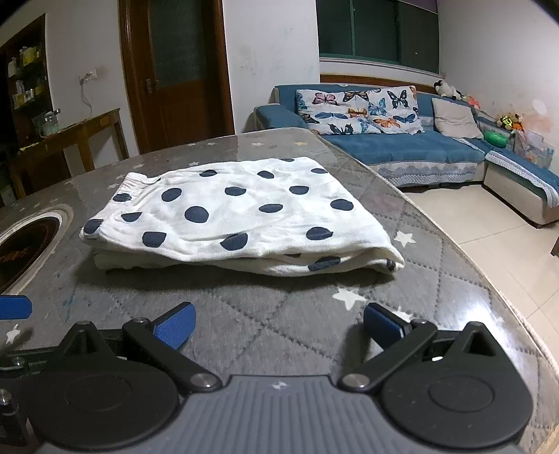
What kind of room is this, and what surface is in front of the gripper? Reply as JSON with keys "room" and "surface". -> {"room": "living area", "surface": "grey tabletop with white stars"}
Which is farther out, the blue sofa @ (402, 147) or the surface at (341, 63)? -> The surface at (341, 63)
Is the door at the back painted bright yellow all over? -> No, the door is dark brown.
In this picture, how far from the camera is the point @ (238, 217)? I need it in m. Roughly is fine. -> 0.2 m
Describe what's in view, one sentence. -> A folded white cloth with dark spots lies on a grey star-patterned table in front of a black gripper, with a blue sofa and a brown door in the background.
